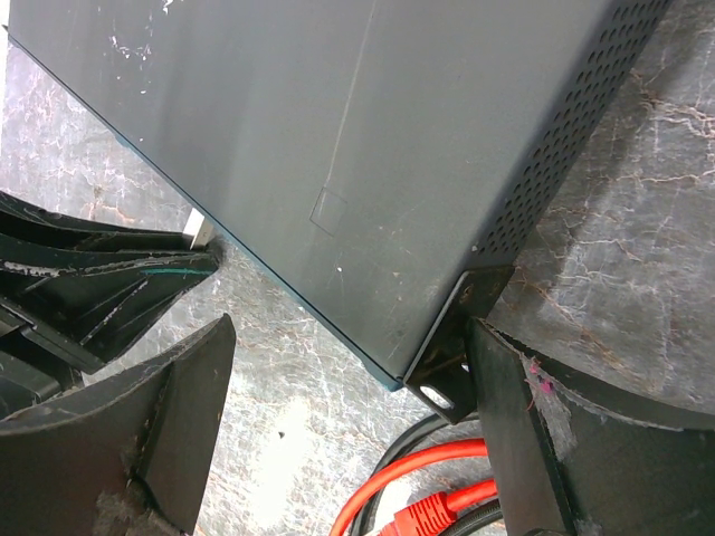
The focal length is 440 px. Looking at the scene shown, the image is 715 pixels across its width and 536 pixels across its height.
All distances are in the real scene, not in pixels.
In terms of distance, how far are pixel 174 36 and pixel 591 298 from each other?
0.697 feet

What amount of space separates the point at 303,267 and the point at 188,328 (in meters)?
0.161

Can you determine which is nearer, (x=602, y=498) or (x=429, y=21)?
(x=602, y=498)

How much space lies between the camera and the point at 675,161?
0.413 ft

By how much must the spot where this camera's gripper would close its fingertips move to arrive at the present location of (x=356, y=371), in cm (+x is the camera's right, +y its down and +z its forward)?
(0.3, 2.6, 5.2)

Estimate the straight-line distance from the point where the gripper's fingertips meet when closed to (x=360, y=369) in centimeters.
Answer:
5.7

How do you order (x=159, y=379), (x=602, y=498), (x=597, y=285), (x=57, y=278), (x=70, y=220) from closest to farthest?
1. (x=602, y=498)
2. (x=159, y=379)
3. (x=597, y=285)
4. (x=57, y=278)
5. (x=70, y=220)

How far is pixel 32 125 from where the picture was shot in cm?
45.4

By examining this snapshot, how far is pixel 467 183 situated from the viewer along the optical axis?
0.391 ft

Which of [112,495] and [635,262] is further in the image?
[635,262]

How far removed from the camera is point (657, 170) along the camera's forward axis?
0.421 feet

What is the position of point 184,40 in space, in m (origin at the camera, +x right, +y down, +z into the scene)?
(-0.079, -0.106, 0.201)

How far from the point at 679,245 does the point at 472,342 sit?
66mm

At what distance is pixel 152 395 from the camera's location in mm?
89

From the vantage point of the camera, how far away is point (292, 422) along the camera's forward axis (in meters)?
0.228

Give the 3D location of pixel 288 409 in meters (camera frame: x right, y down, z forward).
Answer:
(-0.035, 0.074, 0.230)

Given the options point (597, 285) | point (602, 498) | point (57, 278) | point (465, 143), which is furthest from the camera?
point (57, 278)

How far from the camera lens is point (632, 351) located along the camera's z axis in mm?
134

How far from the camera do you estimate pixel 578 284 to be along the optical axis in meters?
0.143

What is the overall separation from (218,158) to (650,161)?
160mm

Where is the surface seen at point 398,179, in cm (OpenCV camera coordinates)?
(1.3, -2.7, 13.3)

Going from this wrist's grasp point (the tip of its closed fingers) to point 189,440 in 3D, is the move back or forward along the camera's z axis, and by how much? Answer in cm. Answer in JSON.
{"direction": "back", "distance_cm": 4.2}

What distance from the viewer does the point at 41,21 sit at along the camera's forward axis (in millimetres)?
309

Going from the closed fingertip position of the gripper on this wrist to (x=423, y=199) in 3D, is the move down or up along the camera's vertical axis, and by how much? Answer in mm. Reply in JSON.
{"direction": "up", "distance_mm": 41}

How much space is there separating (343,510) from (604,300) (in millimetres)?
141

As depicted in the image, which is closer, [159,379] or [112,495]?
[112,495]
